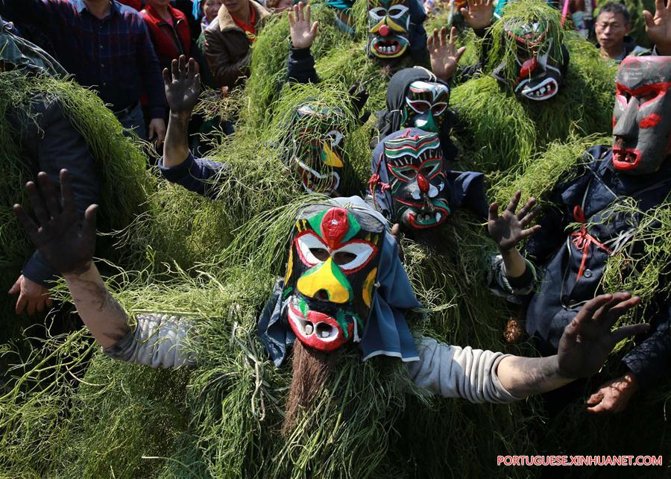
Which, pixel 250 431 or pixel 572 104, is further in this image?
pixel 572 104

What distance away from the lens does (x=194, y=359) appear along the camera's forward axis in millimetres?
2646

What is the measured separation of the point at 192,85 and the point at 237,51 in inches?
70.3

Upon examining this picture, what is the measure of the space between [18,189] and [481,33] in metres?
2.74

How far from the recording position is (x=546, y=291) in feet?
10.2

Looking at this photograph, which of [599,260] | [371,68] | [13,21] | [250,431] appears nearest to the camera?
[250,431]

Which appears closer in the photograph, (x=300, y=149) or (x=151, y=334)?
(x=151, y=334)

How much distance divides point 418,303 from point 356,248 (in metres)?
0.38

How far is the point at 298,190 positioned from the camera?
3393 mm

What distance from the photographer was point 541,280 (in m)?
3.13

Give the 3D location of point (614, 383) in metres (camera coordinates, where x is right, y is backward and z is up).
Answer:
(1.10, -2.91, -0.57)

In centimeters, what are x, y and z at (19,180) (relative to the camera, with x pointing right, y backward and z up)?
(-133, -310, 25)

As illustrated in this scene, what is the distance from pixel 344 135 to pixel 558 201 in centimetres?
104

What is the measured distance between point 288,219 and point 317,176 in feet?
2.01

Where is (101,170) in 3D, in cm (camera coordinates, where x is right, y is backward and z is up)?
(-104, -329, 31)

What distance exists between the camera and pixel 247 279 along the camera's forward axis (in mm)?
2846

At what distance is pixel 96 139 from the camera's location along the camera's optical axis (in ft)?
10.5

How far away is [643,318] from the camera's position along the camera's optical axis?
9.39ft

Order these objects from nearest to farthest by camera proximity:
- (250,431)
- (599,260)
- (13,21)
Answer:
(250,431) < (599,260) < (13,21)

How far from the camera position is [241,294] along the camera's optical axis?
2.79 m

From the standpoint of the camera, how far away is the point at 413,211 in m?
3.15

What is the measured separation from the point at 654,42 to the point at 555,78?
575 millimetres

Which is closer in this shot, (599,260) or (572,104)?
(599,260)
